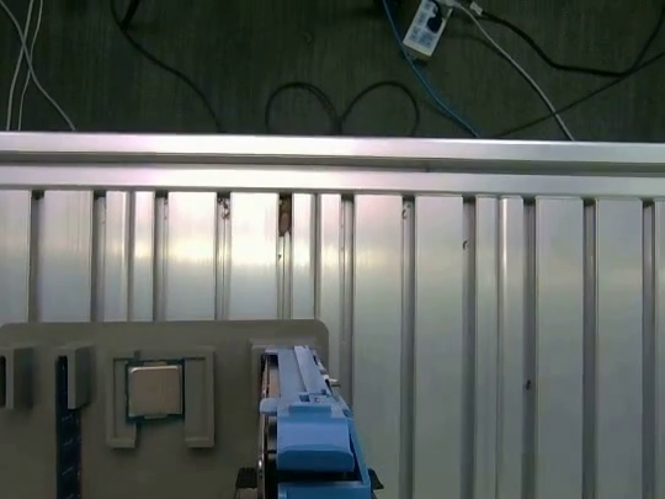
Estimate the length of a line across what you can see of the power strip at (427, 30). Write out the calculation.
Real span ≈ 7.4 cm
Edges: (412, 23), (440, 36)
Span in pixels = √((440 − 412)² + (36 − 23)²) = 31 px
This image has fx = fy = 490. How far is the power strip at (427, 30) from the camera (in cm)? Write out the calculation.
Distance = focal length × real span / span in pixels = 490 × 7.4 / 31 = 117.0 cm
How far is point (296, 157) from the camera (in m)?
0.32
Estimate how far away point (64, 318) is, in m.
0.31
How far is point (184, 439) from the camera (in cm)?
30.1
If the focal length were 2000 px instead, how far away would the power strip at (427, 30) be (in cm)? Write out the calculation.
Distance = focal length × real span / span in pixels = 2000 × 7.4 / 31 = 477.4 cm
